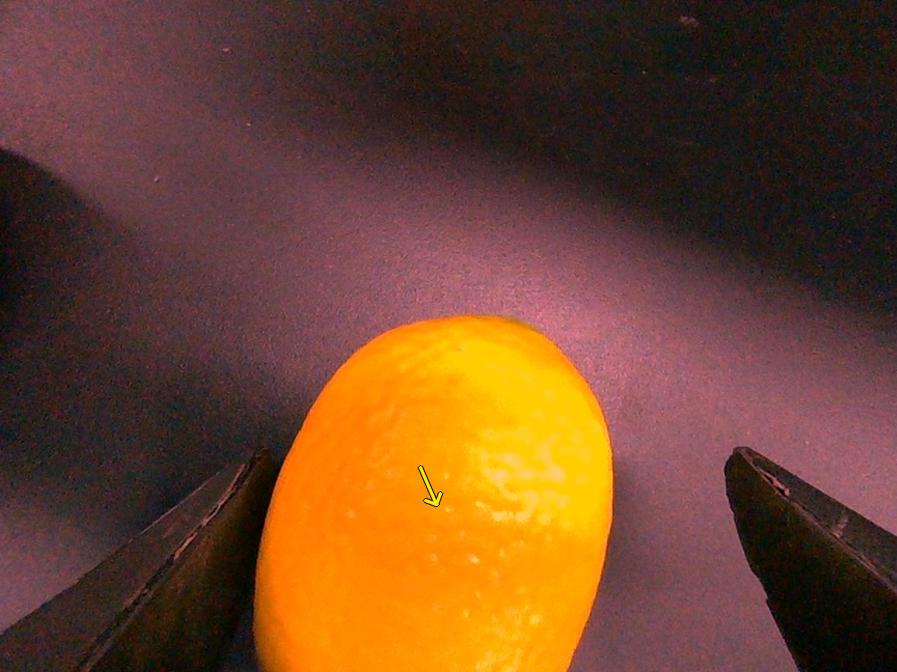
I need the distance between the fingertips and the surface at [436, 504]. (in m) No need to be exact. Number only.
0.03
